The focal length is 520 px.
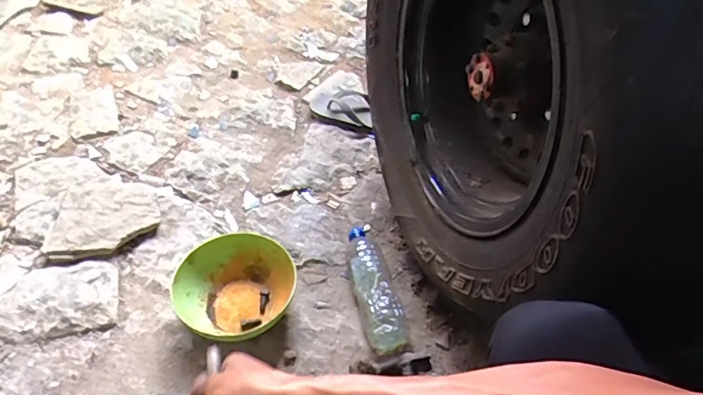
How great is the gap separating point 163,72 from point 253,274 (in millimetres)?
682

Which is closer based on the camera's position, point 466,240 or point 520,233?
point 520,233

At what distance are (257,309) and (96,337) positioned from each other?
0.252 metres

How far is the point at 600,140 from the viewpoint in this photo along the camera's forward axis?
417mm

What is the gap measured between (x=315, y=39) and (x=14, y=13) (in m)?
0.828

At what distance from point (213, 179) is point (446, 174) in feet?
1.670

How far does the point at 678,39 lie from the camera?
0.362 m

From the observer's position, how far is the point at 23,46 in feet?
4.346

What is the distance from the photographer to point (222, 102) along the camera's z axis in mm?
1251

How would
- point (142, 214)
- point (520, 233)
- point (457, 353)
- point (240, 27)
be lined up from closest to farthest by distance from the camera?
1. point (520, 233)
2. point (457, 353)
3. point (142, 214)
4. point (240, 27)

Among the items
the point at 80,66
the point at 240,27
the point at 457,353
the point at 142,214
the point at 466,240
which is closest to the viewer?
the point at 466,240

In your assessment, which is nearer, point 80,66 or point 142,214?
point 142,214

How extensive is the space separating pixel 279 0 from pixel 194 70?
1.337 ft

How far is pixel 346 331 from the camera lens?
85.0 cm

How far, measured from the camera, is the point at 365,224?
1.016 metres

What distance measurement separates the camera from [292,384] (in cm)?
40.4

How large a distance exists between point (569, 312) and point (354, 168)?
0.715 meters

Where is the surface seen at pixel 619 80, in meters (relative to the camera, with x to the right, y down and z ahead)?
(0.203, -0.089, 0.396)

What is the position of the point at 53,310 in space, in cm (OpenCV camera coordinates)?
(-47.2, 17.9, 82.7)

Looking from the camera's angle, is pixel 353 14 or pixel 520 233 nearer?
pixel 520 233

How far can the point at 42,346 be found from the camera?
0.799 meters

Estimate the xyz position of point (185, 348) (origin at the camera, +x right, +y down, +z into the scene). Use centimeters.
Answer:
(-25.9, 23.6, 81.7)

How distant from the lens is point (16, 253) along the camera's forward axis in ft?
3.077
